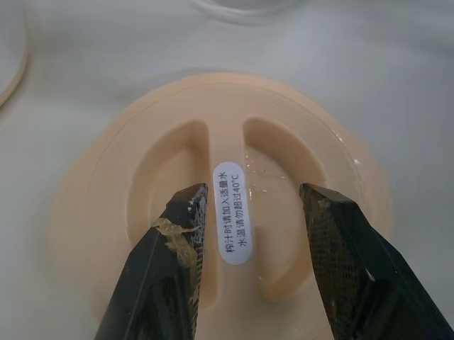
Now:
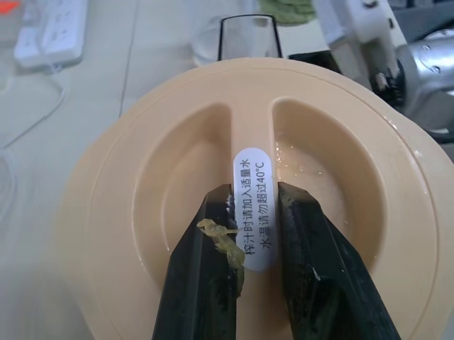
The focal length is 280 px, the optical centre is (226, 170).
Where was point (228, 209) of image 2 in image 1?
on the gripper
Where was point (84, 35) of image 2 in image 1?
out of view
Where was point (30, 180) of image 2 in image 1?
out of view
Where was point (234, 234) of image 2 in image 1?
on the gripper
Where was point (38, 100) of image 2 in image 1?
out of view
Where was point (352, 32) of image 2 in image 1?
out of view
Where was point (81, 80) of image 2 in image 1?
out of view
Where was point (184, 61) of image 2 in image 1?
out of view
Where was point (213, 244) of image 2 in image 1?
on the gripper
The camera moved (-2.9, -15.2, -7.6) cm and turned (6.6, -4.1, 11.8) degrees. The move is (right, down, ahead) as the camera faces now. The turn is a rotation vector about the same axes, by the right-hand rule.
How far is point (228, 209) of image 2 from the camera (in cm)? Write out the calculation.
In image 1: it moves with the camera, so can't triangulate
Depth ≈ 8.3 cm
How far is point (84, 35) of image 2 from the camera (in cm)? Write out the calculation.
In image 1: out of view, so can't triangulate
Depth ≈ 41.0 cm
